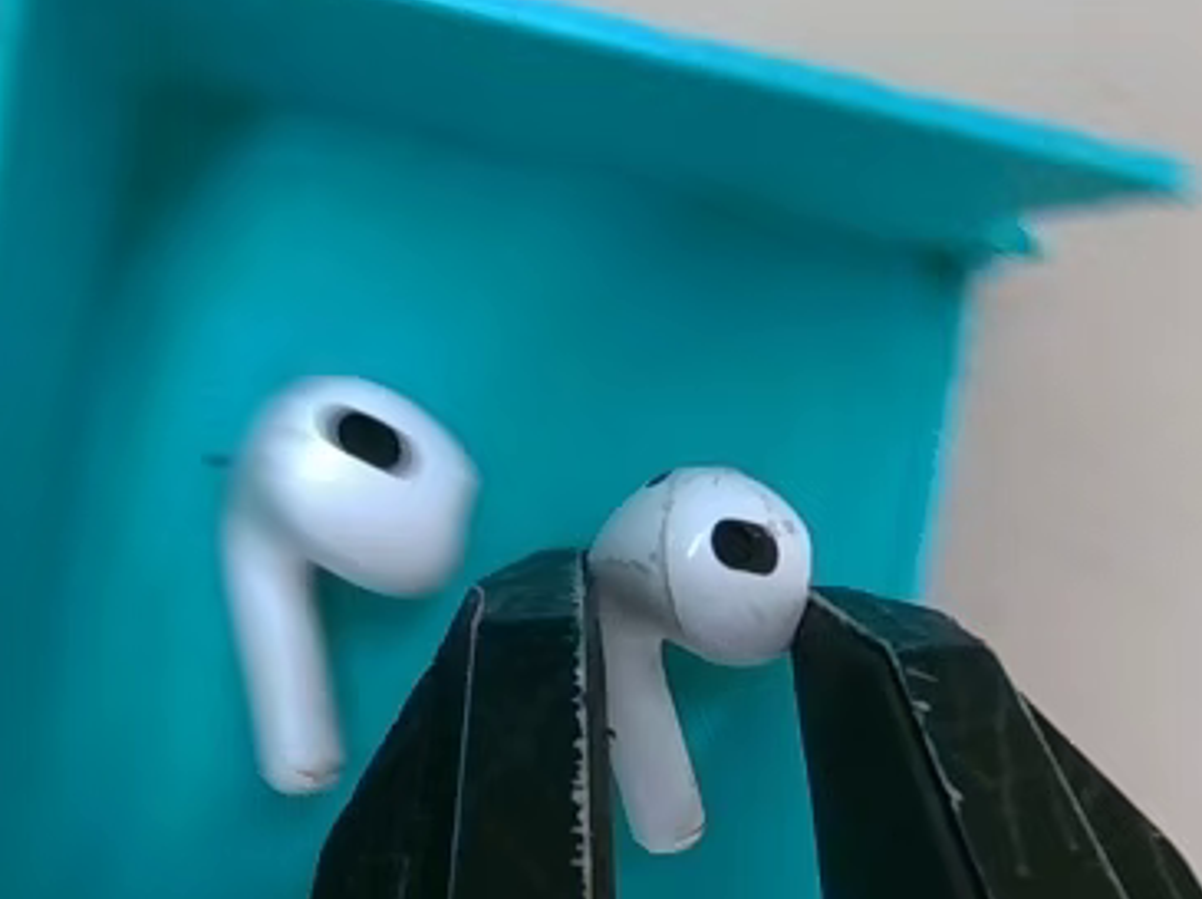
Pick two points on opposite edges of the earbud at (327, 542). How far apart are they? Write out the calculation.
True size ≈ 2.5 cm
Edges: (246, 688), (408, 401)
Size in the image = √((408 - 246)² + (688 - 401)²) = 330 px
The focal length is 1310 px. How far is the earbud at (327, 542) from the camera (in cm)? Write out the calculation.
Depth = focal length × true size / size in the image = 1310 × 2.5 / 330 = 9.9 cm
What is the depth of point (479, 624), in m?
0.083
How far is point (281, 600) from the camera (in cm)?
9.8
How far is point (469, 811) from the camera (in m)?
0.067
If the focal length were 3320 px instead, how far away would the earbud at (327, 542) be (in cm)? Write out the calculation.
Depth = focal length × true size / size in the image = 3320 × 2.5 / 330 = 25.2 cm
